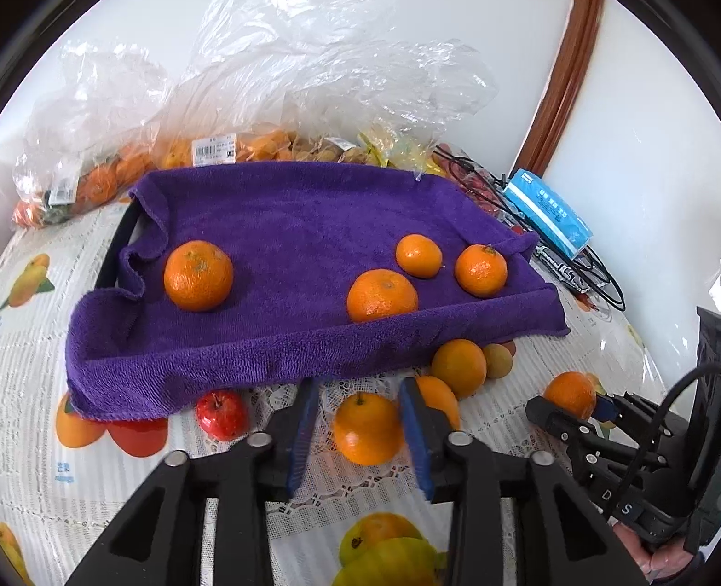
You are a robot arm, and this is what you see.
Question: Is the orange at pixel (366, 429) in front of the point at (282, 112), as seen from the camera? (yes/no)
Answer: Yes

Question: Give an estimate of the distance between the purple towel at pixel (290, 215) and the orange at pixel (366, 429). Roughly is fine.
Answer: About 0.19m

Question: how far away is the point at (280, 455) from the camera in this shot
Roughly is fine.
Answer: About 0.07m

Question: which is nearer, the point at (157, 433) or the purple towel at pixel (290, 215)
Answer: The point at (157, 433)

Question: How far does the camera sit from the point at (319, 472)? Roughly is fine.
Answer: About 0.11m

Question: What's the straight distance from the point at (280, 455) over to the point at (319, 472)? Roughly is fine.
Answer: About 0.05m

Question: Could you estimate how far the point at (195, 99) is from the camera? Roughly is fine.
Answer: About 0.18m

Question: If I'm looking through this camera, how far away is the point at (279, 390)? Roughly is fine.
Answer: About 0.13m

